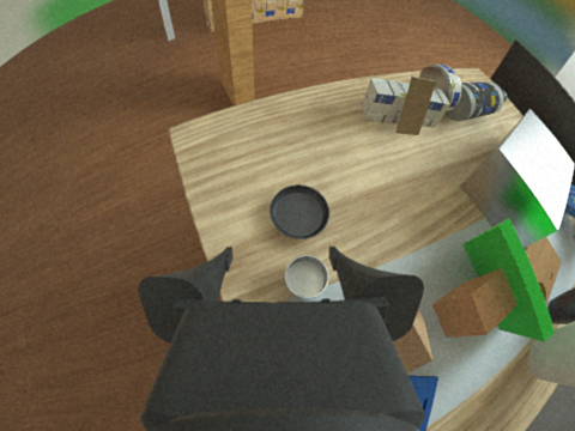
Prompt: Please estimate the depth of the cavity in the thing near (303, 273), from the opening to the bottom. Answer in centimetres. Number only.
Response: 1.8

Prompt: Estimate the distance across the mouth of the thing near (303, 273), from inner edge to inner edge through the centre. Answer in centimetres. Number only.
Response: 4.0

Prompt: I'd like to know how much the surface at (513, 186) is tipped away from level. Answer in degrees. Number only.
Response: 90

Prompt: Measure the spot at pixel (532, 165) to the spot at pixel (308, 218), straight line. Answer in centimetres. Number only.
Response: 32.4

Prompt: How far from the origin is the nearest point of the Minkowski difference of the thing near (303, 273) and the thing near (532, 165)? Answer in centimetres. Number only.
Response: 25.2

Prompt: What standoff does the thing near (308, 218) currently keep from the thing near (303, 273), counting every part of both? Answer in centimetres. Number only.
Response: 2.1

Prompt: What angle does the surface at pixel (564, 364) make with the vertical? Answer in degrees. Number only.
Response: 5

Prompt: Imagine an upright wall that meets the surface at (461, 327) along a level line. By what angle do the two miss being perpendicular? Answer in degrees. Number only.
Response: 90

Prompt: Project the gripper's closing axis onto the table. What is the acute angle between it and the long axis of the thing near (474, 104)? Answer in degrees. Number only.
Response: 22

